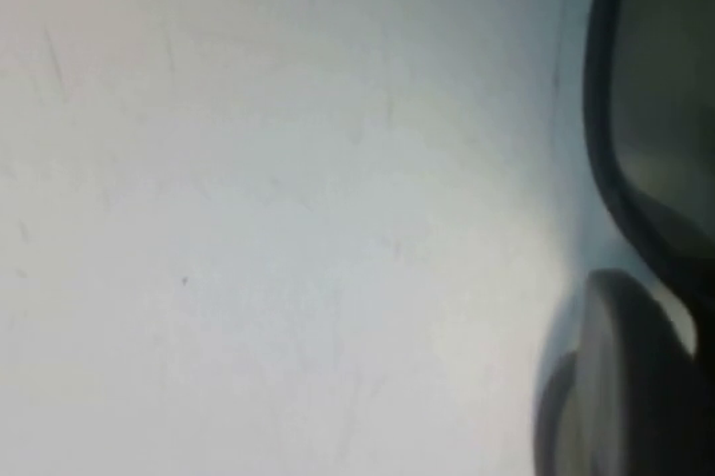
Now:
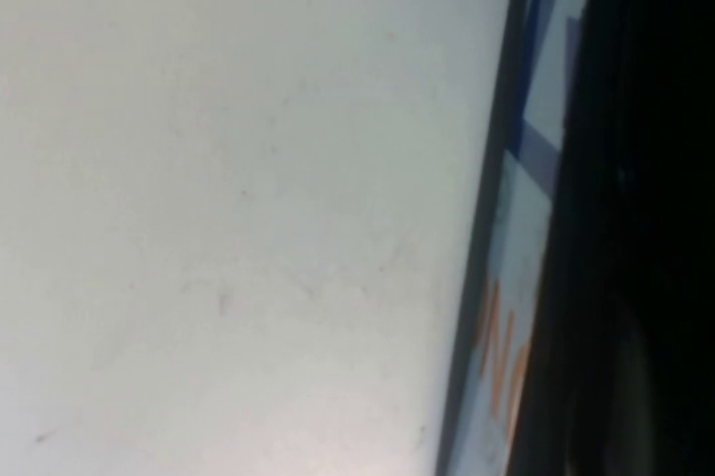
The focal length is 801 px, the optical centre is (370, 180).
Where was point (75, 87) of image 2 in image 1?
out of view
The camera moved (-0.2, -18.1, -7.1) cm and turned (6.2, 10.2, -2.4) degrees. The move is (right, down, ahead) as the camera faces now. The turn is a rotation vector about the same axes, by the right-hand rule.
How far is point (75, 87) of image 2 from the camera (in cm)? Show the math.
In image 1: out of view, so can't triangulate
Depth ≈ 13.9 cm
